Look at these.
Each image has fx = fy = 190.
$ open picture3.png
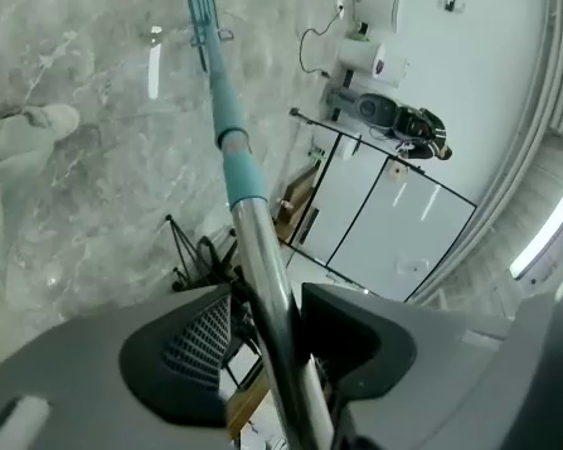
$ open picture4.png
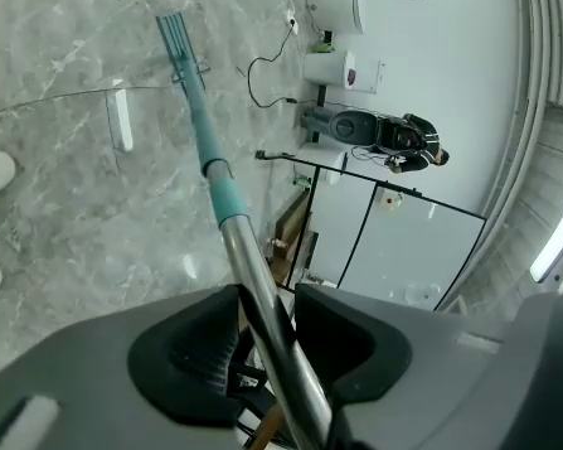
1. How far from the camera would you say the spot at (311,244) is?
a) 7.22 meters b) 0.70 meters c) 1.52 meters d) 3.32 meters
d
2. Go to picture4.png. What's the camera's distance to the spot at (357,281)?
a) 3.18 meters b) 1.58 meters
b
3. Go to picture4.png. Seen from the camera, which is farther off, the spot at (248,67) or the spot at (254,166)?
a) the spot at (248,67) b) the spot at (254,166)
b
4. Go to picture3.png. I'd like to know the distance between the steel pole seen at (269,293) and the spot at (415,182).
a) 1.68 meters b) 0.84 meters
a
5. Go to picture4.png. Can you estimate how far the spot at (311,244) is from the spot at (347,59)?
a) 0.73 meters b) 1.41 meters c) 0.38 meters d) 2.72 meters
d
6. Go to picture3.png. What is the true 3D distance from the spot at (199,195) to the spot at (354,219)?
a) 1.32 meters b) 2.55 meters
a
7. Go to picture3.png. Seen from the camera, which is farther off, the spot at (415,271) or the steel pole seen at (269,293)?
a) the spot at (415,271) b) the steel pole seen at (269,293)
a
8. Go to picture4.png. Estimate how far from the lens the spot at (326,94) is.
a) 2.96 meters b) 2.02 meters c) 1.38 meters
b
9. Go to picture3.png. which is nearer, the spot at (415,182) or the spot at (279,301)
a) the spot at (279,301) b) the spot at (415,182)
a
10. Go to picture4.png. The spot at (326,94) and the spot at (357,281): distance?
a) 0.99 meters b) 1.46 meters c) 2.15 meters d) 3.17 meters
c
